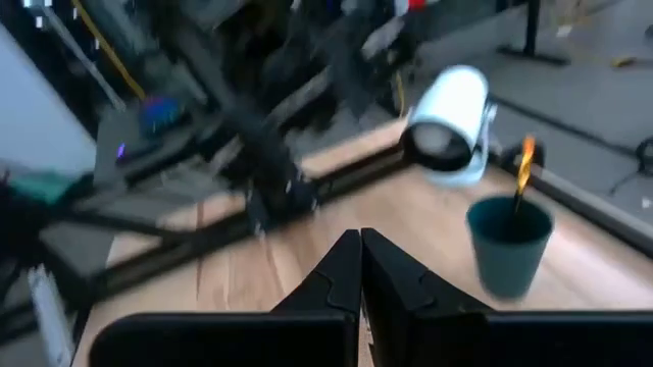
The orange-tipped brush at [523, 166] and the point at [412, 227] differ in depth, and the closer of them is the orange-tipped brush at [523, 166].
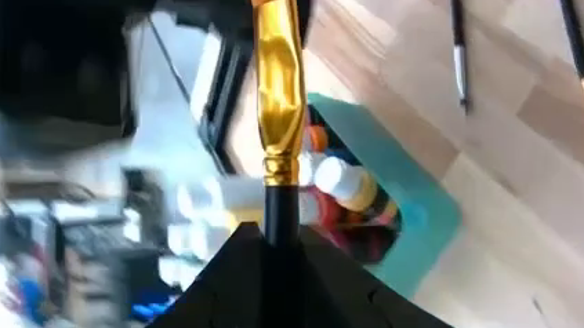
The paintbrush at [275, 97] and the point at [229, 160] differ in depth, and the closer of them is the paintbrush at [275, 97].
